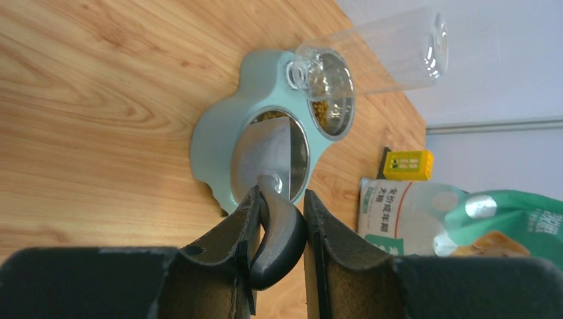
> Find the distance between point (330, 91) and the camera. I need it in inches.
12.9 in, roughly.
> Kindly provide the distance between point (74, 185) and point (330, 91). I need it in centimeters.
About 26.0 cm apart.
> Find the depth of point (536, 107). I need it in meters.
0.803 m.
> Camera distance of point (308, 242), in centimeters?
Roughly 12.6 cm from the viewpoint.
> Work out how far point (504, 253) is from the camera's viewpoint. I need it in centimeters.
Its depth is about 40.3 cm.
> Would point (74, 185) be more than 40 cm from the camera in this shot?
Nope.
